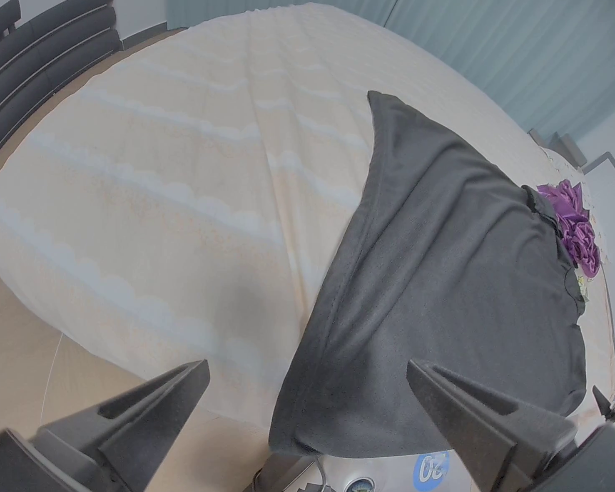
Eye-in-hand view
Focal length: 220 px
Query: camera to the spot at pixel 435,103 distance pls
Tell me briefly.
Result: Measured from the camera, the spot at pixel 435,103 is 36.3 centimetres away.
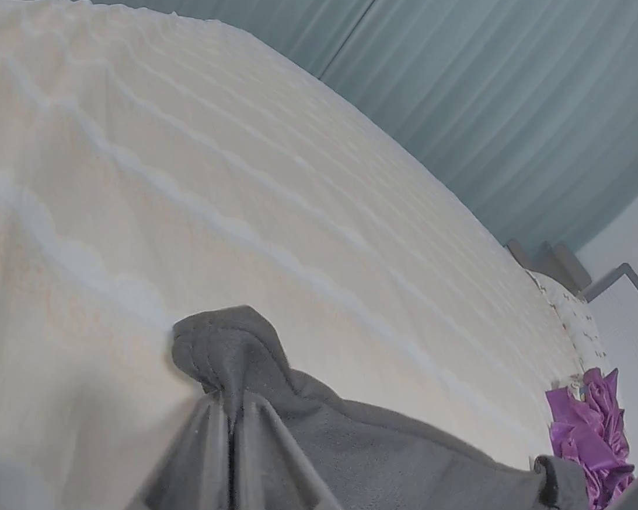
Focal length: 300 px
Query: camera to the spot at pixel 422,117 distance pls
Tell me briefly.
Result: Measured from the camera, the spot at pixel 422,117 is 129.8 centimetres away.
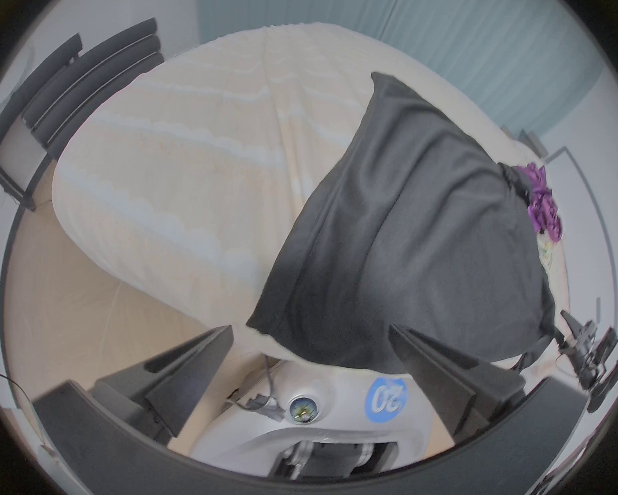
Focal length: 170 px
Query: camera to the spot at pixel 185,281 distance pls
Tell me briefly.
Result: Measured from the camera, the spot at pixel 185,281 is 9.2 centimetres away.
